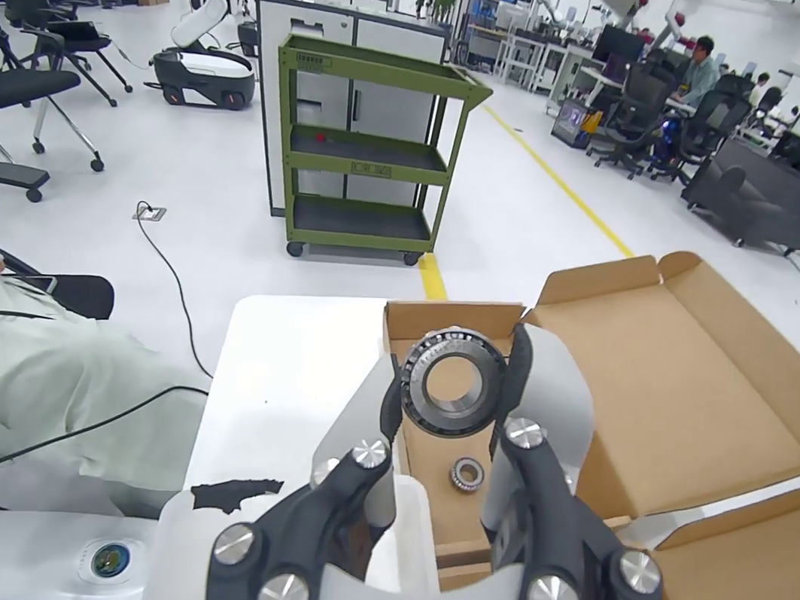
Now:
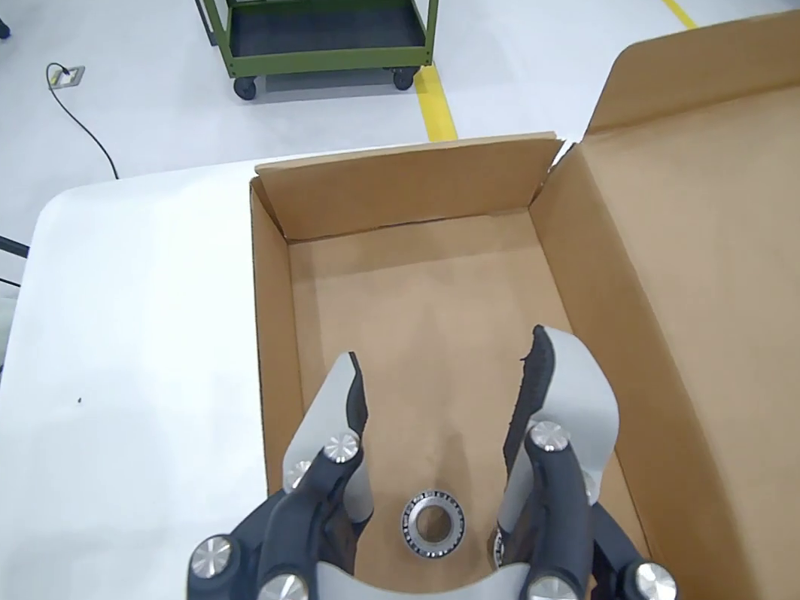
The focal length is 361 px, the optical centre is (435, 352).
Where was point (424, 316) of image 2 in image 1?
[459, 381]
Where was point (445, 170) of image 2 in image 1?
[474, 313]
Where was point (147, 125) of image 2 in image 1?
[212, 261]
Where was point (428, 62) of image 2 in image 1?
[430, 250]
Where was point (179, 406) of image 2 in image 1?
[327, 411]
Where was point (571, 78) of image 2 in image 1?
[529, 270]
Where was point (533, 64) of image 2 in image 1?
[503, 259]
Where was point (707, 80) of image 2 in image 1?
[588, 286]
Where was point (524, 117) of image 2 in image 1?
[496, 292]
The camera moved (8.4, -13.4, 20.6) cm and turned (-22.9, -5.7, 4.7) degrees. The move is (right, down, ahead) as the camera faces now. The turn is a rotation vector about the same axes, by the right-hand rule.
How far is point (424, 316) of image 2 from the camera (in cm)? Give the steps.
In image 1: (459, 381)
Lens distortion: small
Without the rotation = (459, 381) rotated by (22.9, 5.7, -4.7) degrees = (494, 228)
Shift in y = 228 - 316 = -88 px
Pixels from centre = 228 - 352 = -124 px
Depth = (focal length * move down - pixels from centre * move ahead) / shift = (361 * (-13.4) - (-124) * 20.6) / (-88) = (-4837.4 - (-2554.4)) / (-88) = -2283 / (-88) = 25.9 cm
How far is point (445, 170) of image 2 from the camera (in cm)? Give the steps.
In image 1: (474, 313)
Lens distortion: small
Without the rotation = (474, 313) rotated by (22.9, 5.7, -4.7) degrees = (509, 144)
Shift in x = 509 - 445 = 64 px
Pixels from centre = 509 - 435 = 74 px
Depth = (focal length * move right - pixels from centre * move ahead) / shift = (361 * 8.4 - 74 * 20.6) / 64 = (3032.4 - 1524.4) / 64 = 1508 / 64 = 23.6 cm
